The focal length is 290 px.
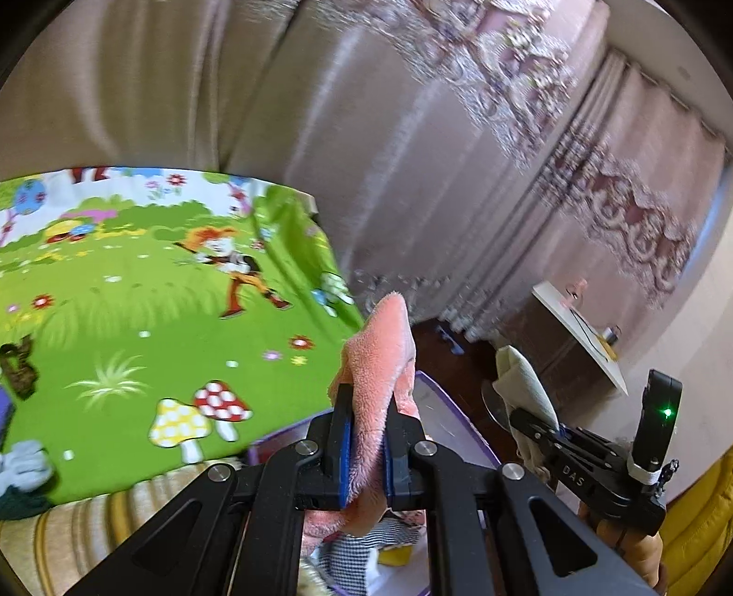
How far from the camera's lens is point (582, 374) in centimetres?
139.1

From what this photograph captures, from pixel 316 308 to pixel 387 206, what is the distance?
50.3cm

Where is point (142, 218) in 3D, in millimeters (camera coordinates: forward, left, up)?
(427, 442, 166)

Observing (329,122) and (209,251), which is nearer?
(209,251)

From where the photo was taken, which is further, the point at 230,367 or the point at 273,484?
the point at 230,367

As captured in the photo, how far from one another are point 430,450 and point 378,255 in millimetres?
919

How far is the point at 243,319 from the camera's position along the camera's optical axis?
0.37 meters

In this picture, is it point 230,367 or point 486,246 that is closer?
point 230,367

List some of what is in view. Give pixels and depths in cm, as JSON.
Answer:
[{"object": "pink fleecy cloth", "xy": [381, 338], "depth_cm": 11.6}, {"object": "green cartoon mat", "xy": [134, 320], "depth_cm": 27.2}]

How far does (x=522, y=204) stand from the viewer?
1371 mm

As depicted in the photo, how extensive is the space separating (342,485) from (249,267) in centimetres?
46.0

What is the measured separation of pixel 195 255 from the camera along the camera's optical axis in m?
0.42

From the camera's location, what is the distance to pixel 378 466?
8.0 cm

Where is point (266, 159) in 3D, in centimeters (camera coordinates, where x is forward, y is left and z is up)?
(62.9, 24.7, 34.9)

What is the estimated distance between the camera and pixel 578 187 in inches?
46.33

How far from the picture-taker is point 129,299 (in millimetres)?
287

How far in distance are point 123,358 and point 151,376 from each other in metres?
0.04

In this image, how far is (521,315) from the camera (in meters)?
1.66
